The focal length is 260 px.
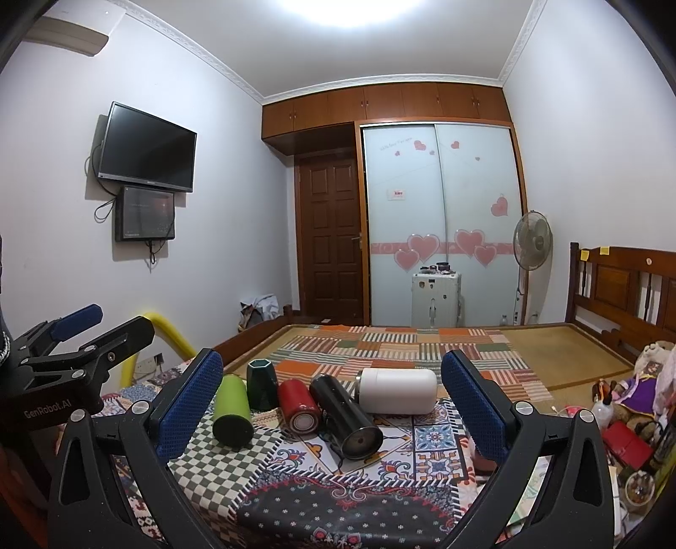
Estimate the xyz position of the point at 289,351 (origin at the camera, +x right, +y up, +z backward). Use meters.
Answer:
(-0.197, -0.345, -1.219)

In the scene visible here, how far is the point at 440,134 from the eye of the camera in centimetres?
194.5

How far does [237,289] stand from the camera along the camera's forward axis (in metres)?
2.131

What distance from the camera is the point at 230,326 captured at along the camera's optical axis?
6.631 ft

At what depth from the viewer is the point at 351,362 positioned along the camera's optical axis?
1074 mm

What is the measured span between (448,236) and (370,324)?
1.060 m

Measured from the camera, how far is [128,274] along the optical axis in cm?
109.6

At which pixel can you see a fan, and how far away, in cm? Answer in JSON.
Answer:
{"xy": [532, 245], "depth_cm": 141.1}

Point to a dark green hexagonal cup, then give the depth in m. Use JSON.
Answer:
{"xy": [262, 384], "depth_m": 0.456}

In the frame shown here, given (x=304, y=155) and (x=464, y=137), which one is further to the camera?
(x=304, y=155)

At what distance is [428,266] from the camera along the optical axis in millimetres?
1998

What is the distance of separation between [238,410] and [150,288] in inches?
50.39

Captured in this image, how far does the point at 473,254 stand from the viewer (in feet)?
6.642

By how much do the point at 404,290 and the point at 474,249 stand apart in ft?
2.400

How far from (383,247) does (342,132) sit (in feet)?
4.147

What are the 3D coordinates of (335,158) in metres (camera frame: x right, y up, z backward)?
(0.060, 1.435, -2.852)

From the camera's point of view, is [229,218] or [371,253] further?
[371,253]

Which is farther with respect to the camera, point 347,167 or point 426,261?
point 347,167

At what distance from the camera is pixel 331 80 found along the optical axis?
2036 millimetres
